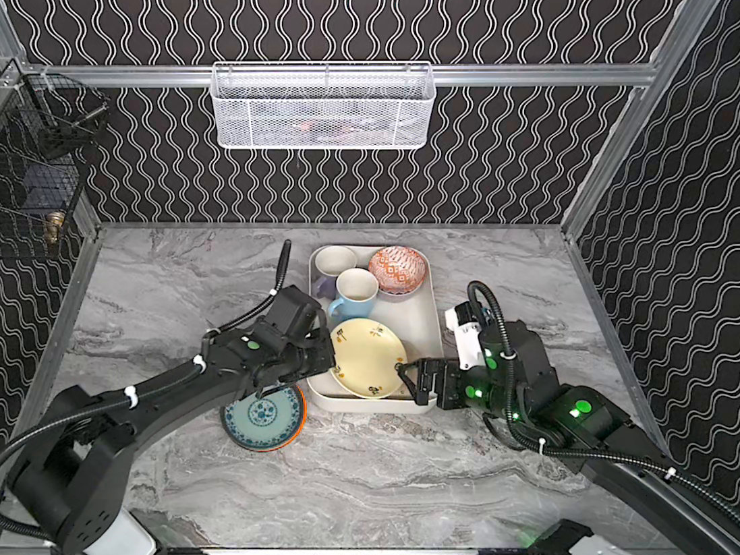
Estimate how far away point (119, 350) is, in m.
0.995
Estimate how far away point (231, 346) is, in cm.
62.4
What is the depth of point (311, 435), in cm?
90.2
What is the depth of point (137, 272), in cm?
114.9
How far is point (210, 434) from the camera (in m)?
0.905
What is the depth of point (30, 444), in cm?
46.7
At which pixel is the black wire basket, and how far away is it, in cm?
(17, 189), 94.8 cm
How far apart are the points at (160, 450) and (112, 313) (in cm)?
33.0
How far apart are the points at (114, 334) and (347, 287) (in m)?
0.487
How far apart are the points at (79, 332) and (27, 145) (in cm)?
38.7
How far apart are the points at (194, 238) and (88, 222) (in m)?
0.266
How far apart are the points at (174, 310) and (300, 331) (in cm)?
49.1
